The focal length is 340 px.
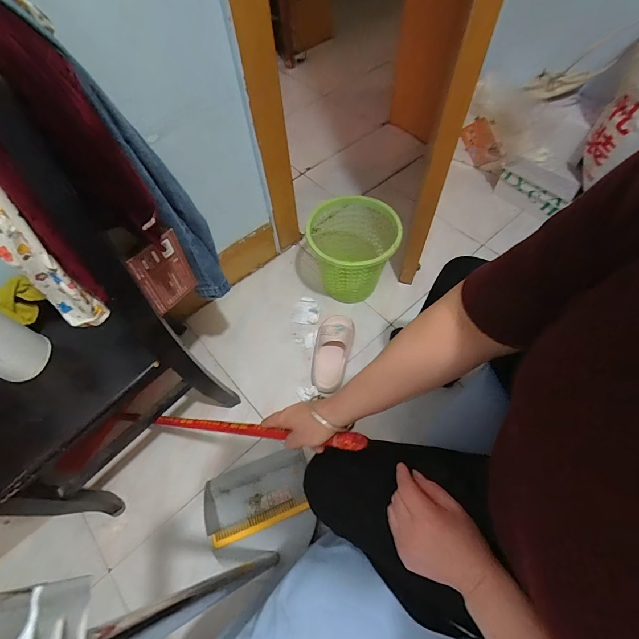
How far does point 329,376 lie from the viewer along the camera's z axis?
3.459ft

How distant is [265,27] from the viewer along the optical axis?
0.80m

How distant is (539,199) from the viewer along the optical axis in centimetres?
143.6

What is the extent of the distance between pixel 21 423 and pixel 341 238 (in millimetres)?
1050

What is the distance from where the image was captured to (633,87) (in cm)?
101.0

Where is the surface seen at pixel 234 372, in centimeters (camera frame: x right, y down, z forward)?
(-27.0, 16.8, 110.0)

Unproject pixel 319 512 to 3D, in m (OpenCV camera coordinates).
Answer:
(0.000, 0.270, 0.481)

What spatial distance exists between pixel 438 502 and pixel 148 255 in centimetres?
56.2

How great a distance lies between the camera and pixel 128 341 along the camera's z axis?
734 mm

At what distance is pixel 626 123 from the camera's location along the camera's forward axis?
1.02 meters

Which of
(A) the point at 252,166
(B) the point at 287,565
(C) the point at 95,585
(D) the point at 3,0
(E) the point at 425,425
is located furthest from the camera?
(A) the point at 252,166

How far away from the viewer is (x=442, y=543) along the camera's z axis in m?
0.35

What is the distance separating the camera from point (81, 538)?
2.892 ft

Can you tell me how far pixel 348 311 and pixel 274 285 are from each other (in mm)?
299

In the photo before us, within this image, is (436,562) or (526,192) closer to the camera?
(436,562)

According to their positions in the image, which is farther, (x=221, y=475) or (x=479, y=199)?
(x=479, y=199)

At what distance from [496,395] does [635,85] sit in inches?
44.41

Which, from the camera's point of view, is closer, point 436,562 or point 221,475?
point 436,562

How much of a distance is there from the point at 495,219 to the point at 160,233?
1.40 m

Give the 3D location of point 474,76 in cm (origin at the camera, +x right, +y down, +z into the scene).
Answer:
(30.0, -46.9, 66.6)

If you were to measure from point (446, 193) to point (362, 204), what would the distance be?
0.68 metres

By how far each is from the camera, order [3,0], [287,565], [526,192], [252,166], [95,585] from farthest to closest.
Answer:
1. [526,192]
2. [252,166]
3. [95,585]
4. [287,565]
5. [3,0]

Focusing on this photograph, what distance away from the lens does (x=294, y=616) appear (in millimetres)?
463
